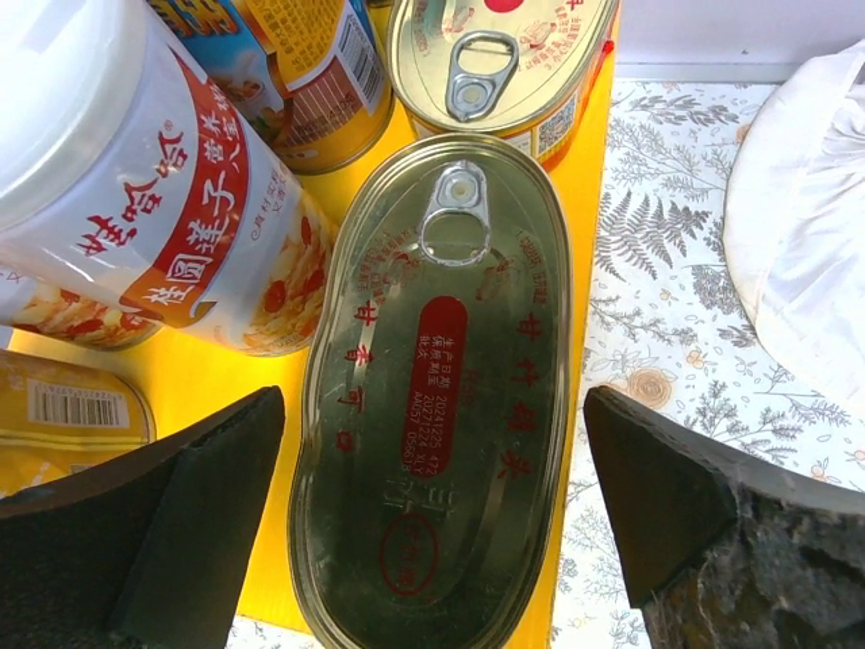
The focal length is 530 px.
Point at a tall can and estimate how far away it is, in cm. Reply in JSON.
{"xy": [145, 202], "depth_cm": 10.4}
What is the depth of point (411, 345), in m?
0.15
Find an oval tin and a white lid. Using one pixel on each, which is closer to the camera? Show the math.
Oval tin: pixel (437, 402), depth ≈ 14.3 cm
White lid: pixel (70, 53), depth ≈ 8.9 cm
Comparison: 8.9 < 14.3
Closer to the camera: white lid
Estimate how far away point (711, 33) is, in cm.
54.1
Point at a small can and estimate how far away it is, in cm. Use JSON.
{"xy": [299, 66], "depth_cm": 16.1}
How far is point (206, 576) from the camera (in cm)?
10.0
